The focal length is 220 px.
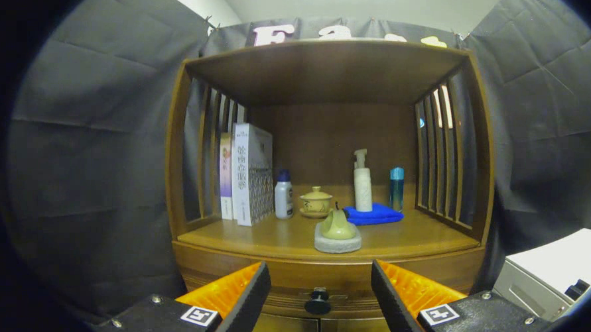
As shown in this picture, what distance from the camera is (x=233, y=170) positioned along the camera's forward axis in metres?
0.459

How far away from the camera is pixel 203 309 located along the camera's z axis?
69 mm

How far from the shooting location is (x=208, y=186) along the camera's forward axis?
47.2 cm

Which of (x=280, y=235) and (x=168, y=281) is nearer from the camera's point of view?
(x=280, y=235)

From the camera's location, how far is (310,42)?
315mm

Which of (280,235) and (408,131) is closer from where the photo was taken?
(280,235)

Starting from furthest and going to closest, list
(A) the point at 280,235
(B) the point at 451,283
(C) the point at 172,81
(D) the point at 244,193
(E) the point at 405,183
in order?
1. (C) the point at 172,81
2. (E) the point at 405,183
3. (D) the point at 244,193
4. (A) the point at 280,235
5. (B) the point at 451,283

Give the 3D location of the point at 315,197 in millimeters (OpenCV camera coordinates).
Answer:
(47, 86, 515)

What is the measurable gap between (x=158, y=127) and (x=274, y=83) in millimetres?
724

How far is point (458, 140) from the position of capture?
12.95 inches

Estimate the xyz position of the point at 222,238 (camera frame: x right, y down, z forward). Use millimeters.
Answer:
(-137, 150, 363)

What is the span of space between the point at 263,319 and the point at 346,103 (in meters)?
0.664

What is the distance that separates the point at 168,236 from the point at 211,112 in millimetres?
706

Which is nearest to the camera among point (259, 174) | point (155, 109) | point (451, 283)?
point (451, 283)

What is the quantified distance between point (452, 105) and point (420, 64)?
11.5cm

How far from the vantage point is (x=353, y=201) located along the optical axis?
2.020ft

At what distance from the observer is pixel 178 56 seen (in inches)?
39.86

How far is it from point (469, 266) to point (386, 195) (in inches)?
15.18

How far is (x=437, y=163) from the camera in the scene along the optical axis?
43.0cm

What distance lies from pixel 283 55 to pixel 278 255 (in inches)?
15.44

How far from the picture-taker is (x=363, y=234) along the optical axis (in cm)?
37.5

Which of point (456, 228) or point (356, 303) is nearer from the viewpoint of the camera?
point (356, 303)

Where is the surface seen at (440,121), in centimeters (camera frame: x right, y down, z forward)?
(34.3, -12.7, 42.6)
